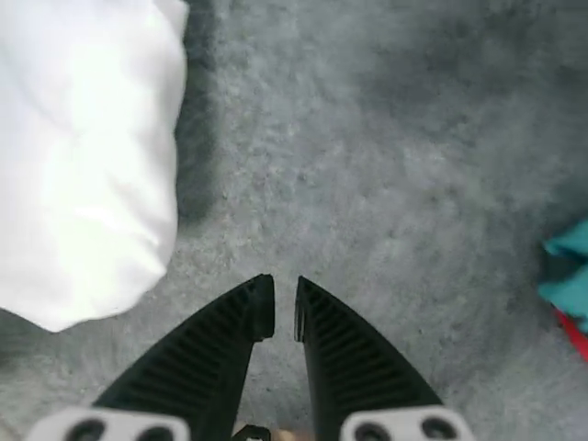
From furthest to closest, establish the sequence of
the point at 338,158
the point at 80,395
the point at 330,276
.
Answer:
1. the point at 80,395
2. the point at 330,276
3. the point at 338,158

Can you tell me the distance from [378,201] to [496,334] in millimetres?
108

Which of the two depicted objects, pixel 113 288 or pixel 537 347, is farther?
pixel 537 347

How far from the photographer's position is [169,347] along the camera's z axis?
95mm

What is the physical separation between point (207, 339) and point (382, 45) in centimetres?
13.3

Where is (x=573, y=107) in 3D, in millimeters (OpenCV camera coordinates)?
(115, -49, 177)

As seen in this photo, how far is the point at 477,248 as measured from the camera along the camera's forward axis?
209 millimetres

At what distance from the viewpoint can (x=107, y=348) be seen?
9.58 inches

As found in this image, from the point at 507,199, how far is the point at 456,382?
119 millimetres

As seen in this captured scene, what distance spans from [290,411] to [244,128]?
180mm

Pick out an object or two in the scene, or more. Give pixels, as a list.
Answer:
- white shirt [84, 165]

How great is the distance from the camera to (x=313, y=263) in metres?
0.21

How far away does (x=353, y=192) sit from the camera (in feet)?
0.65

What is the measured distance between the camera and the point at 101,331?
23.8 centimetres

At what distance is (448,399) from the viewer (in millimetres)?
256

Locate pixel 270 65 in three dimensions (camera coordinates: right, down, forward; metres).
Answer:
(-0.013, -0.064, 0.172)

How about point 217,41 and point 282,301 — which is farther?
point 282,301

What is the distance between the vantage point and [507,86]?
0.17m
